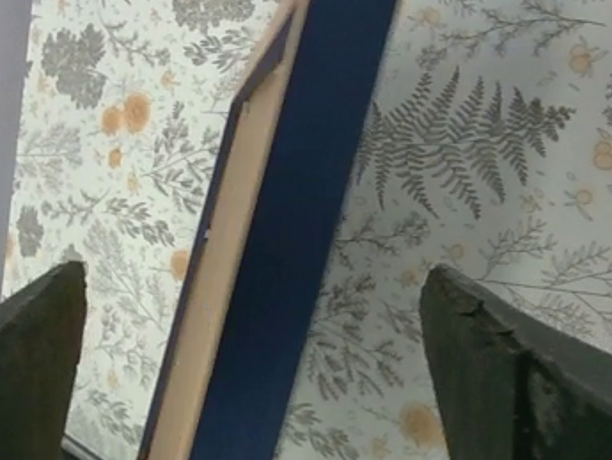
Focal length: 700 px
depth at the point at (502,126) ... 45.0 cm
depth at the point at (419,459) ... 49.3 cm
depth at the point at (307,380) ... 55.2 cm
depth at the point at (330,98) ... 16.3 cm
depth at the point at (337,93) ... 16.3 cm
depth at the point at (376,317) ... 51.1 cm
